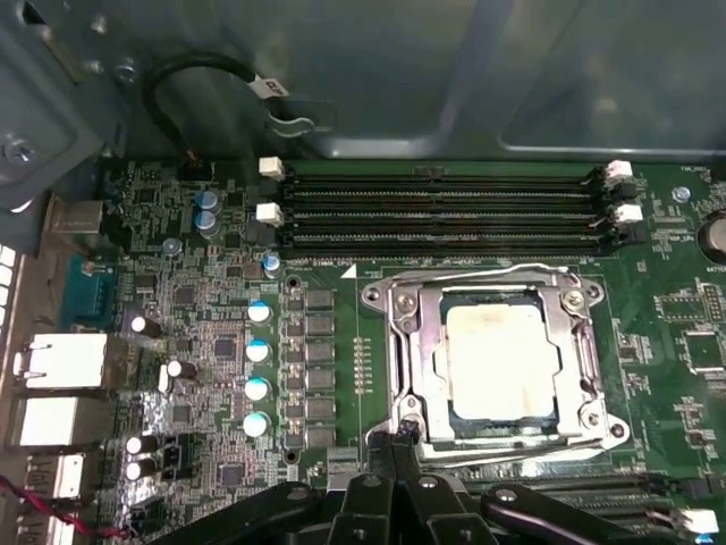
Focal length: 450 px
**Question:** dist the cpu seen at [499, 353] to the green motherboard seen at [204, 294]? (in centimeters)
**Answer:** 12.0 cm

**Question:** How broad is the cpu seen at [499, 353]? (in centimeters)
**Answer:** 4.5 cm

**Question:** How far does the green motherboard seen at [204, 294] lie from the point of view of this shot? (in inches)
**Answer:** 7.2 in

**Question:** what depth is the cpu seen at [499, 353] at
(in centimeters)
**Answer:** 17.5 cm

